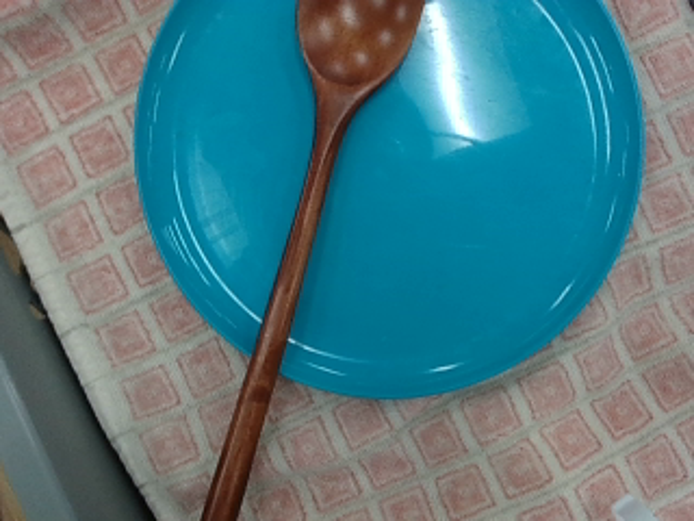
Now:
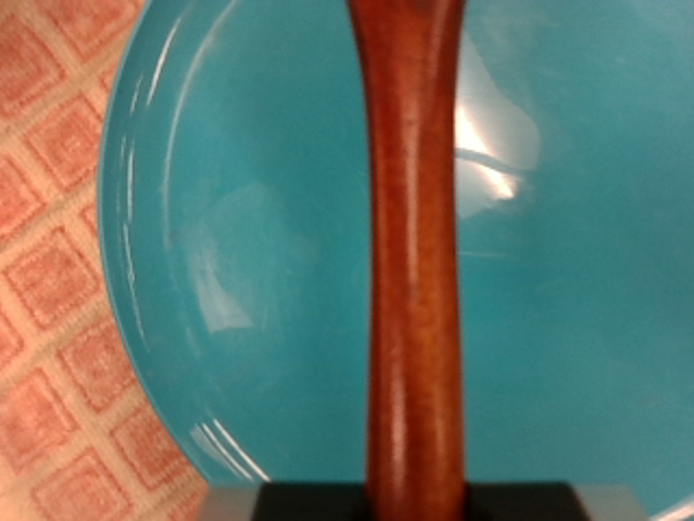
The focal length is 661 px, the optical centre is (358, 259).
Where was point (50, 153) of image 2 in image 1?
[110, 68]
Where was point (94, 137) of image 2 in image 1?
[139, 63]
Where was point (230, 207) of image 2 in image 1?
[216, 124]
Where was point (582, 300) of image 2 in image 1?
[416, 221]
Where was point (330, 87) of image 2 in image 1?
[290, 62]
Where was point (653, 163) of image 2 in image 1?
[475, 147]
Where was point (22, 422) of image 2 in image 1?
[68, 231]
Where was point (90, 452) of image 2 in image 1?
[107, 257]
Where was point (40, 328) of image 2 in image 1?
[87, 176]
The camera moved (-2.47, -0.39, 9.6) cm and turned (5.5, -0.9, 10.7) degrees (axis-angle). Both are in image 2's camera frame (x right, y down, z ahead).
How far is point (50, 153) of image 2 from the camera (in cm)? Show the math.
In image 1: (110, 68)
Lens distortion: small
Corrected for the turn = (110, 68) rotated by (-5.5, 0.9, -10.7) degrees = (102, 182)
Disparity in x = 102 - 50 = 52 px
Pixels from centre = 102 - 358 = -256 px
Depth = (focal length * move right - pixels from centre * move ahead) / disparity = (661 * (-2.47) - (-256) * 9.6) / 52 = (-1632.67 - (-2457.6)) / 52 = 824.93 / 52 = 15.9 cm
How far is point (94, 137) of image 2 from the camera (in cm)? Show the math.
In image 1: (139, 63)
Lens distortion: small
Corrected for the turn = (139, 63) rotated by (-5.5, 0.9, -10.7) degrees = (129, 172)
Disparity in x = 129 - 94 = 35 px
Pixels from centre = 129 - 358 = -229 px
Depth = (focal length * move right - pixels from centre * move ahead) / disparity = (661 * (-2.47) - (-229) * 9.6) / 35 = (-1632.67 - (-2198.4)) / 35 = 565.73 / 35 = 16.2 cm
